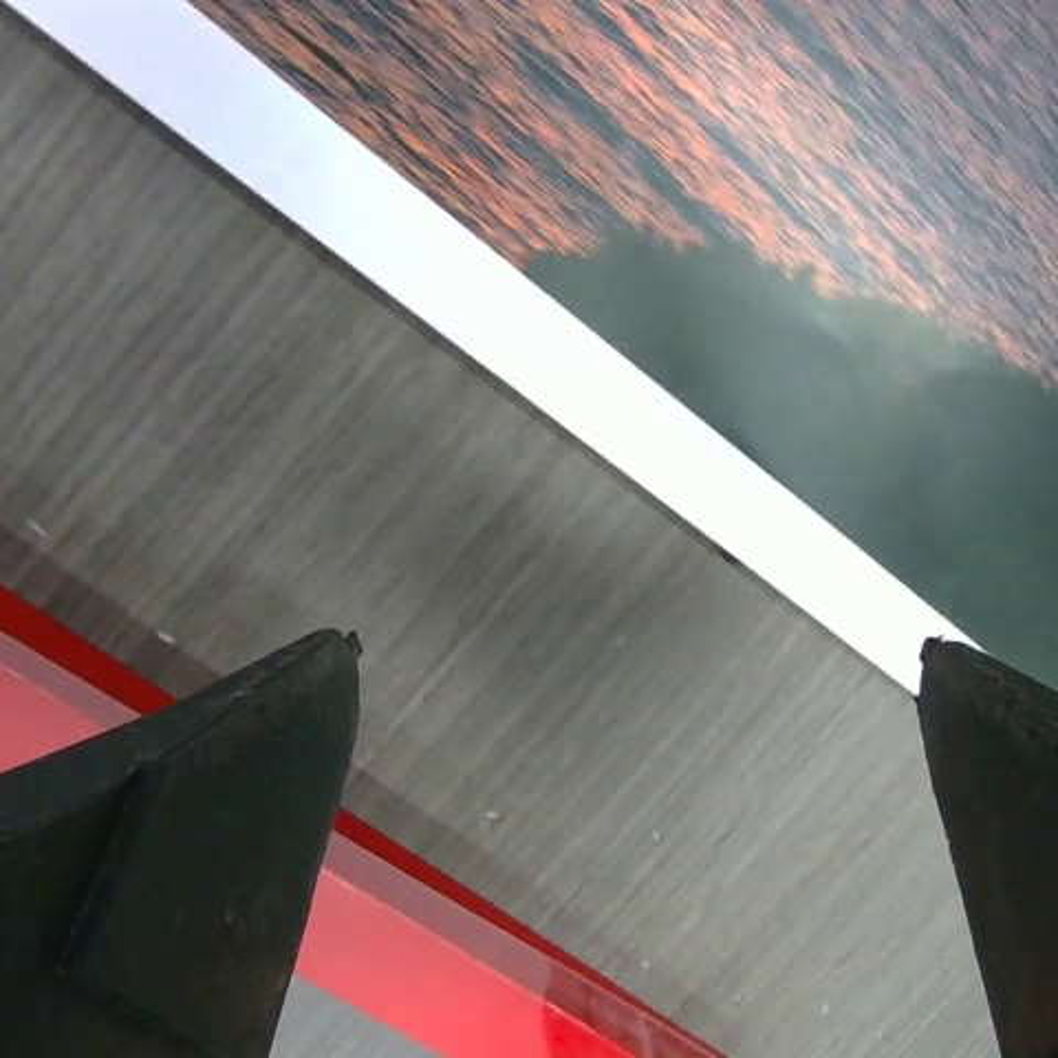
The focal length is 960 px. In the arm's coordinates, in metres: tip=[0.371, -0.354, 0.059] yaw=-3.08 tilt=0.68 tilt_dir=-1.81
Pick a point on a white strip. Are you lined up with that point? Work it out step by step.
White strip: at (162, 54)
Where the gripper would land if it went straight down: (599, 592)
Offset right in the image ~ -0.065 m
Offset up in the image ~ 0.089 m
Image right, in the arm's axes = (cos(yaw), sin(yaw)) = (cos(-3.08), sin(-3.08)) = (-0.998, -0.062)
Image up, in the arm's axes = (-sin(yaw), cos(yaw)) = (0.062, -0.998)
Move = offset right * image right + offset up * image up = -0.065 * (-0.998, -0.062) + 0.089 * (0.062, -0.998) = (0.070, -0.085) m
Target = tip + move = (0.371, -0.354) + (0.070, -0.085) = (0.441, -0.439) m
Distance to move = sqrt(0.070**2 + (-0.085)**2) = 0.110 m
Lined up (within 0.02 m)? 0.110 >= 0.02, so no
